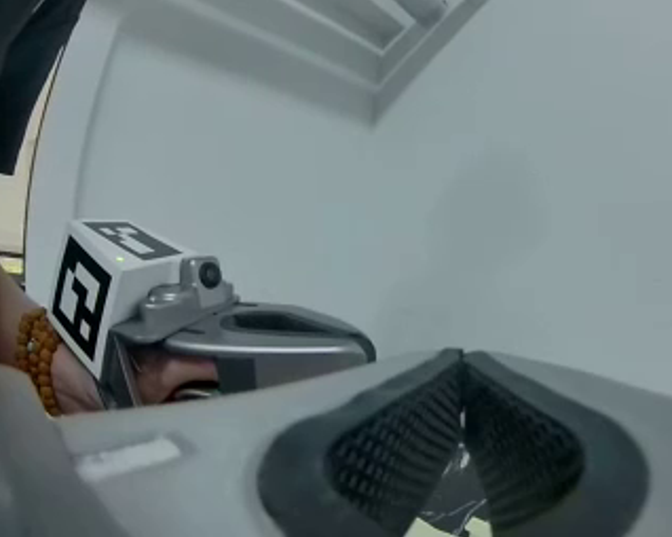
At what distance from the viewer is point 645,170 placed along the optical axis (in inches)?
19.21

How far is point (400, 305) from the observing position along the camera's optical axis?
116.5 centimetres

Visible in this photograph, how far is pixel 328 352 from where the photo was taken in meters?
0.188

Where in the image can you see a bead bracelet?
[32, 358]

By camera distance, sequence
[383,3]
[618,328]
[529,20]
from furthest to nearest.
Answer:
[383,3], [529,20], [618,328]

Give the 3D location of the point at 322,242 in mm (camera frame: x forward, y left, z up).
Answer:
(1220, 52, 96)

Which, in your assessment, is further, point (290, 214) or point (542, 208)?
point (290, 214)

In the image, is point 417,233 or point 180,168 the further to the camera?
point 417,233

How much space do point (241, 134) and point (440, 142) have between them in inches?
26.07

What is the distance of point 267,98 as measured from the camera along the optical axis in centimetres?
103.8

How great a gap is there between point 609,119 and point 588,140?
8.1cm

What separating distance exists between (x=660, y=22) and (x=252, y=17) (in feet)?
4.262

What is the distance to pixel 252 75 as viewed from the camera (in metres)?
0.997

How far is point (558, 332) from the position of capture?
0.706 m

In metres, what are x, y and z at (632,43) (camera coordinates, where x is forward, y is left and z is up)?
(0.445, -0.730, 0.572)

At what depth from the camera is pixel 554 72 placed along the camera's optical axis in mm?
640

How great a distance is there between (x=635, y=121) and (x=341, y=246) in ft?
3.512

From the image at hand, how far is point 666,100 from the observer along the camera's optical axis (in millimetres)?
412
